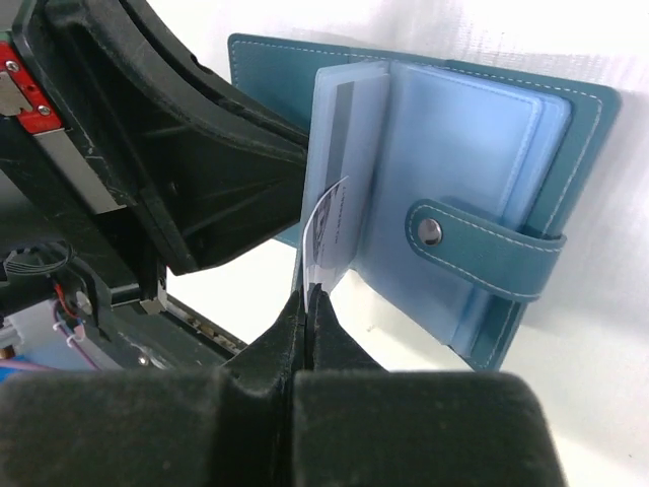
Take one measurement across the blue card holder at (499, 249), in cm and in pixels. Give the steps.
Physical size ≈ 9.4 cm
Edge pixels: (386, 296), (426, 58)
Apparent size = √((426 - 386)² + (296 - 58)²) = 241 px
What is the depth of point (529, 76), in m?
0.118
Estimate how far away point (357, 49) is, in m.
0.160
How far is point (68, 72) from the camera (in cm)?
9.3
